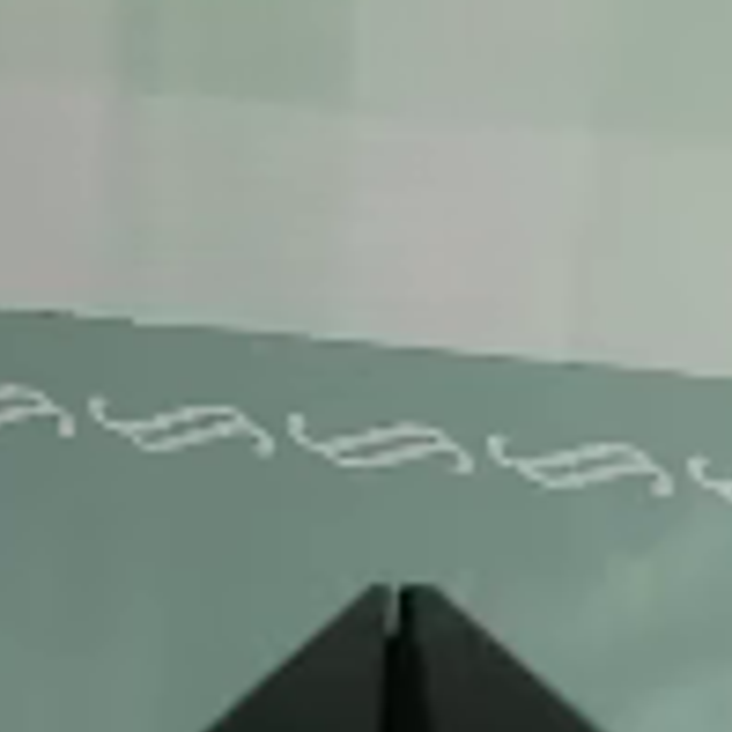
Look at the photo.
Could you estimate how far pixel <669, 410> is from the camera? Give it in centimeters. No need to be exact.
=> 31
What's the range from the camera to pixel <706, 720>? Give it in centimeters. No need to be exact.
=> 34
What's the depth of pixel <144, 218> in this frame? Give it in centimeters. No need to be exact.
=> 30
How far back from the lens is pixel <114, 166>? Give it in centimeters. No need to be exact.
=> 30
How far is pixel <92, 380> from me, looking through this camera? Give it in centimeters. No need to be exact.
=> 31
What's the distance between pixel <40, 669> and pixel <210, 587>? Give it in centimeters. No need to be exact.
=> 4
From where this photo was taken, how far away is pixel <40, 669>? Give it in centimeters. No need to be exact.
=> 34
